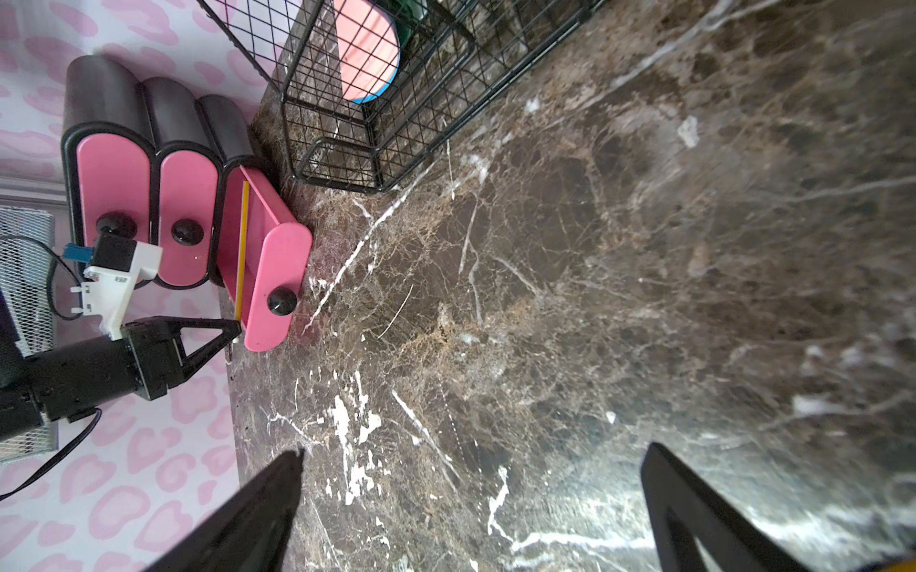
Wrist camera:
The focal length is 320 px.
Operator: Which one is less far from the gripper tips: the yellow strip seen at column 243, row 227 or the round black knob seen at column 281, row 299?
Robot: Between the yellow strip seen at column 243, row 227 and the round black knob seen at column 281, row 299, my fingertips are closest to the round black knob.
